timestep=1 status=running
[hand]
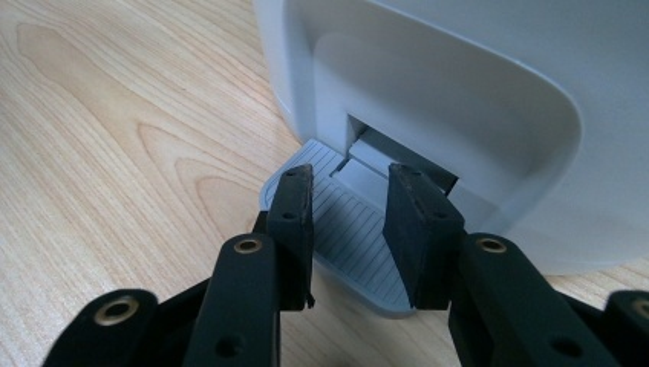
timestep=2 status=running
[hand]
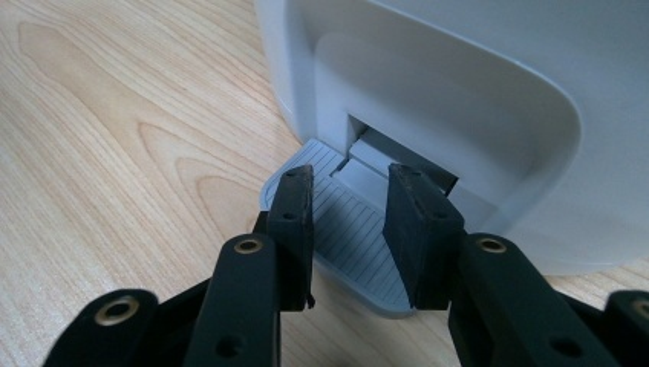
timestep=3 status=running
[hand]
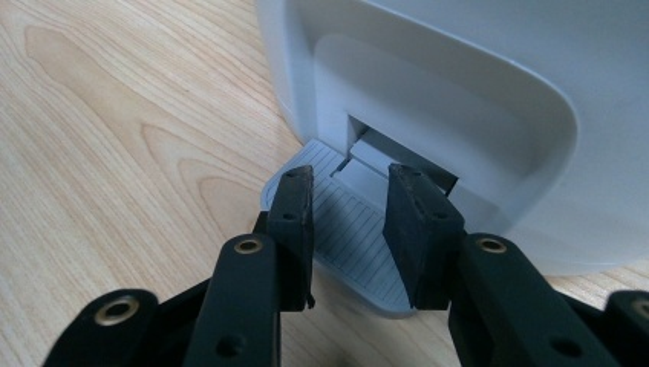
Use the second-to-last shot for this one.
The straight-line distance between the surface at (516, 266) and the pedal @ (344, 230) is 4.6 cm.
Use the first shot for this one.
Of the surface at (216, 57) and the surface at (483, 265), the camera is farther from the surface at (216, 57).
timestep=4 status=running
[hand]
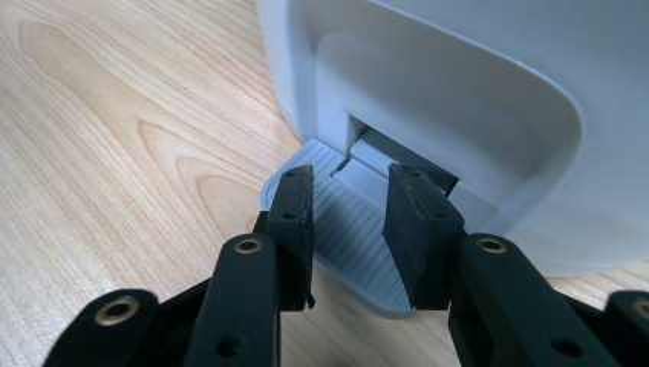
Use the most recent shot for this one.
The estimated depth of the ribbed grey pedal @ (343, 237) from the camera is 9.7 cm.
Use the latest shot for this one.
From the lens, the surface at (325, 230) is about 9.8 cm away.
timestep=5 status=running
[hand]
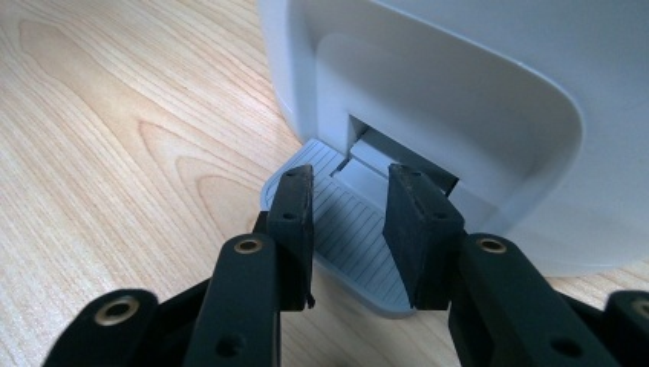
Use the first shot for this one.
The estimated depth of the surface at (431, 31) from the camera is 6.6 cm.
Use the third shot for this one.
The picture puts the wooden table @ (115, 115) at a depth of 15.8 cm.
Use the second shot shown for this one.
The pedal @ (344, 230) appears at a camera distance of 9.8 cm.
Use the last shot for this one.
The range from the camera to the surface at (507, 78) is 6.3 cm.
